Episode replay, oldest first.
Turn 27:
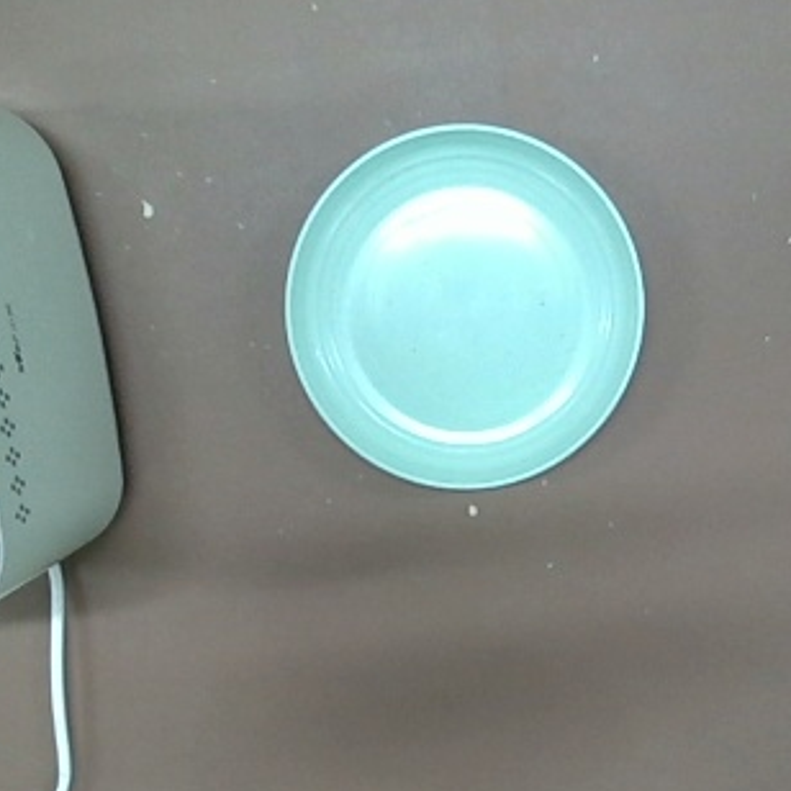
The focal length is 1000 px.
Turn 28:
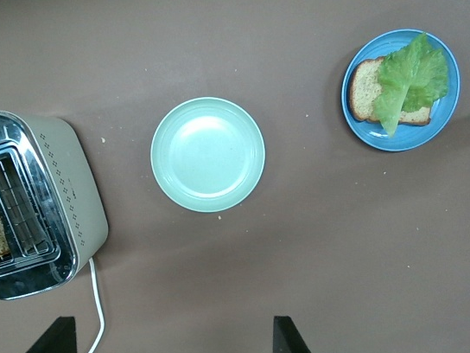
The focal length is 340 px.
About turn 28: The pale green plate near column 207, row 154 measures twenty centimetres across.
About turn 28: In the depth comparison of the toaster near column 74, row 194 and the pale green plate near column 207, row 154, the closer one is the toaster.
